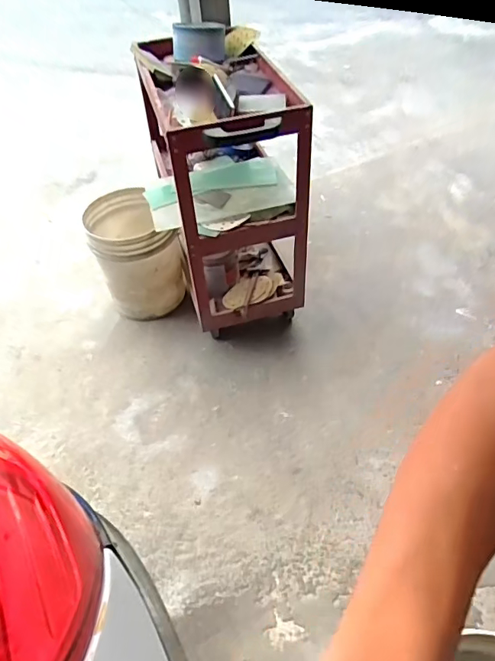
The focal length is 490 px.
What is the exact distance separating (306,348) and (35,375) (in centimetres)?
84.6

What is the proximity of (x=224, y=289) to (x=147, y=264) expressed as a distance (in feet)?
0.963

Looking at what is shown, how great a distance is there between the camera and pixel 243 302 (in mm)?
1493

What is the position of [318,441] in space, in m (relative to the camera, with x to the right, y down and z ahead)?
(0.190, 0.297, 1.311)

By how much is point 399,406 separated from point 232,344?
0.545 metres

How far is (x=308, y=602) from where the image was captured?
3.503ft

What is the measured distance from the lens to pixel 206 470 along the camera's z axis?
128.4 cm

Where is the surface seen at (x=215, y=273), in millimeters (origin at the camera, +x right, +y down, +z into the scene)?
(-99, -177, 1520)

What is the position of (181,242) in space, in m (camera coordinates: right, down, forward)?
(-0.187, -0.247, 1.379)

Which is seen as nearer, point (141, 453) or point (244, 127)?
point (244, 127)

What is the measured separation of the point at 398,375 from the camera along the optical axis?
1432 mm

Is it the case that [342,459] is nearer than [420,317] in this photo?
Yes

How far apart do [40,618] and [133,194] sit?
4.513ft

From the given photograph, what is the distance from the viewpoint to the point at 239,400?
4.614 ft

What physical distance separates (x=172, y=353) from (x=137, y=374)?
0.127m

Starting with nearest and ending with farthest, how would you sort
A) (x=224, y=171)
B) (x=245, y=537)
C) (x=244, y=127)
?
(x=244, y=127)
(x=245, y=537)
(x=224, y=171)

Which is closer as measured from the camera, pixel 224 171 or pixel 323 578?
pixel 323 578

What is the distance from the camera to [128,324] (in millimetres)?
1609

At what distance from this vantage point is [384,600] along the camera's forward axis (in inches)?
9.79

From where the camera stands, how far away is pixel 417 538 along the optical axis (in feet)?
0.851

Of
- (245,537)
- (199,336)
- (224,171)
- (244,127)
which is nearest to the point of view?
(244,127)

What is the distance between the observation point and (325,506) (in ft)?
3.945

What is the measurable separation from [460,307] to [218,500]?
0.965 metres
